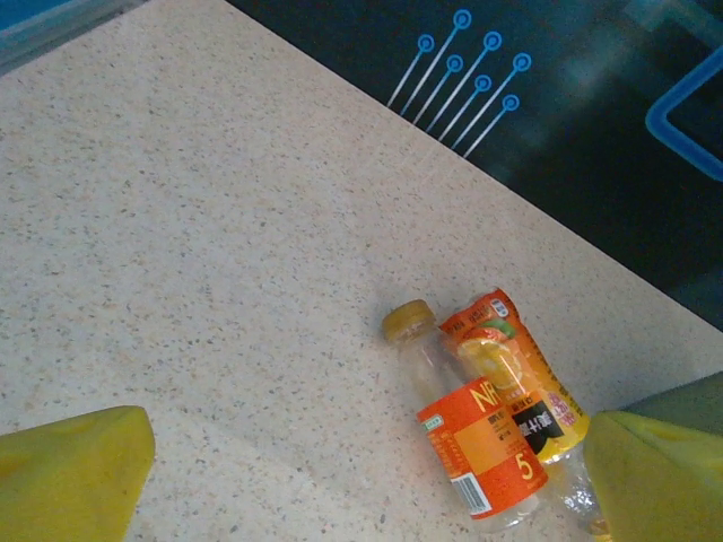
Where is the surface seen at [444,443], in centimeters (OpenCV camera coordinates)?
(5.5, 11.5, 29.2)

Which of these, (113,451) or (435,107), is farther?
(435,107)

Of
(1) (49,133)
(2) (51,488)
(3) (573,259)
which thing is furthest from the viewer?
(3) (573,259)

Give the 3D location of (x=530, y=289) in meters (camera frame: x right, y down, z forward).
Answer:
(0.179, 0.020, 0.464)

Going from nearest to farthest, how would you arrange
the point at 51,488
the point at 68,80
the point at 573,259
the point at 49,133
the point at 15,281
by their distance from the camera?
the point at 51,488, the point at 15,281, the point at 49,133, the point at 68,80, the point at 573,259

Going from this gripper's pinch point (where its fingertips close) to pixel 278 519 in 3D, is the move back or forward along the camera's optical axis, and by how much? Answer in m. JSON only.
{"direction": "forward", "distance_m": 0.166}

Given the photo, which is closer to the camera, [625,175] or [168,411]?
[168,411]

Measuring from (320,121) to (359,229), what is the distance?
5.30 inches

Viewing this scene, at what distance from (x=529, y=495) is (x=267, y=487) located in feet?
0.53

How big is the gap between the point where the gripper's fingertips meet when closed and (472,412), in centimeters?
21.5

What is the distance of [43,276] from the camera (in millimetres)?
271

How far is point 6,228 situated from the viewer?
275 mm

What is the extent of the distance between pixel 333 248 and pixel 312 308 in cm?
6.3

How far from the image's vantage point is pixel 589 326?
47.5cm

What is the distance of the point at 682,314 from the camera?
1.875ft

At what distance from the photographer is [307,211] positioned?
1.269ft

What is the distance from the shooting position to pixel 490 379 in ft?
1.08

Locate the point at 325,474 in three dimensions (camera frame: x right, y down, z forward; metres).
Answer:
(-0.023, 0.132, 0.283)

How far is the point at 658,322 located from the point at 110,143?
0.62 meters

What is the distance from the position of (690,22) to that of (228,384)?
0.48 m

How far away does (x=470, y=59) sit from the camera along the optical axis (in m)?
0.45

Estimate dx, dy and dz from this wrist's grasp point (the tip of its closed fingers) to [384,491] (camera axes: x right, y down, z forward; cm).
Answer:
(1.4, 11.4, 20.1)

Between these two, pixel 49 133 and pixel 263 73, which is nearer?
pixel 49 133

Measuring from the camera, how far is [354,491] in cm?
28.6

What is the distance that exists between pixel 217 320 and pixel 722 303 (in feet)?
2.04

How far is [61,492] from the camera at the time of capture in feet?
0.22

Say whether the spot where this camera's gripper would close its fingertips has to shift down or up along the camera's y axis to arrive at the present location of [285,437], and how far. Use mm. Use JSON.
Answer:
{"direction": "down", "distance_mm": 74}
